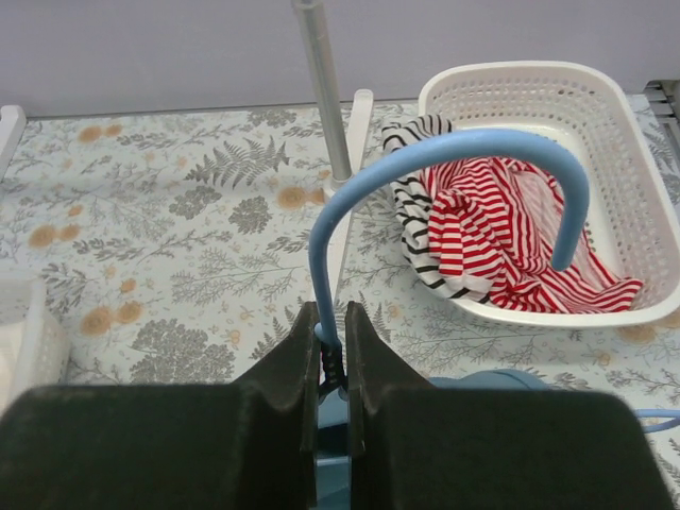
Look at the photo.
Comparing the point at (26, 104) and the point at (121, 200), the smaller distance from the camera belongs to the point at (121, 200).
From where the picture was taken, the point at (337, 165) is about 50 centimetres away.
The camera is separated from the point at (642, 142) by 45 centimetres.
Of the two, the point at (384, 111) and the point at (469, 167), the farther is the point at (384, 111).
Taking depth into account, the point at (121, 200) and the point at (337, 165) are 33 centimetres apart.
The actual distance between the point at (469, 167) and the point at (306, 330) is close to 38 centimetres.
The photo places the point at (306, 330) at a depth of 11 centimetres.
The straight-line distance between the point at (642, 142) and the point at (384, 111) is 34 centimetres.
